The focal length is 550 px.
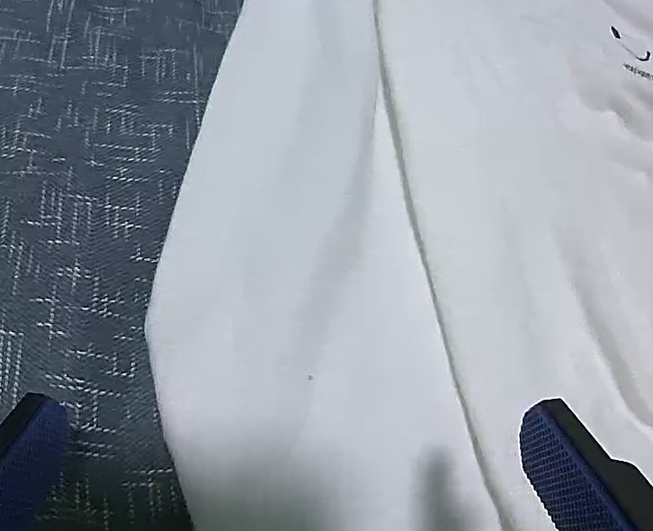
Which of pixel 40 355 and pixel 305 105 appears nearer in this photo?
pixel 40 355

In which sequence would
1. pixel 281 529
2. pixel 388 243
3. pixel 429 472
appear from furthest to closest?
pixel 388 243, pixel 429 472, pixel 281 529

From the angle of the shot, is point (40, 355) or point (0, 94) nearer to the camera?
point (40, 355)

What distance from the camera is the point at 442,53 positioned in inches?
9.87

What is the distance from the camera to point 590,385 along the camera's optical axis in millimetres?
201

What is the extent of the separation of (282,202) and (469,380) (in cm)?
8.9

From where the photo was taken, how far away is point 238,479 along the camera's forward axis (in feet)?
0.472

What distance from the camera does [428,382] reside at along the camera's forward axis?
178mm

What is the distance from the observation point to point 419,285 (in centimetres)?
19.5

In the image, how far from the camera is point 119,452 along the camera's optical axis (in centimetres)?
13.9

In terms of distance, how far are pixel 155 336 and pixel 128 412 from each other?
2.4 cm

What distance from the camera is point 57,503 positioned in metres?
0.125

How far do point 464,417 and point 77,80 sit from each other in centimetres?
18.3

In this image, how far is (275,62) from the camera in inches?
8.56

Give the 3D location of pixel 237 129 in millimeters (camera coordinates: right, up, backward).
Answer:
(-33, 50, -199)

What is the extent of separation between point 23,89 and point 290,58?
0.109 meters

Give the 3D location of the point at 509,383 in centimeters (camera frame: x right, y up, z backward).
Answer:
(6.6, -4.2, -18.9)

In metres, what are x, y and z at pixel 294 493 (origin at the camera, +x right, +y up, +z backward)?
(-0.008, -0.064, -0.147)

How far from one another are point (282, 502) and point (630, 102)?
0.314 metres

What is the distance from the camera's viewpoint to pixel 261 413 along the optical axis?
156mm

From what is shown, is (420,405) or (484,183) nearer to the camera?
(420,405)

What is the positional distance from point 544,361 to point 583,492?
0.386 feet

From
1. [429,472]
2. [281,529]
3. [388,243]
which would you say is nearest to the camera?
[281,529]
